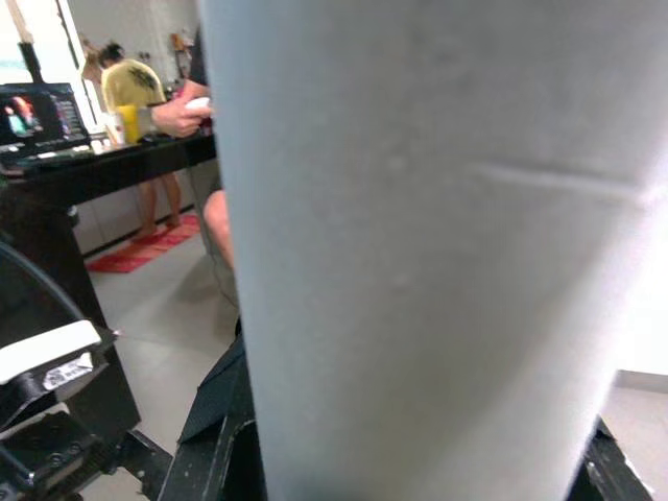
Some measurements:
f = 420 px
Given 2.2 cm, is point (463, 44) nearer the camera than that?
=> no
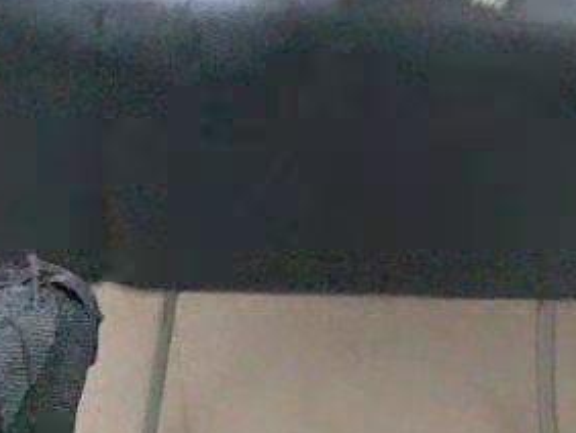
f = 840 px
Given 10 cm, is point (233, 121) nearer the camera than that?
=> no
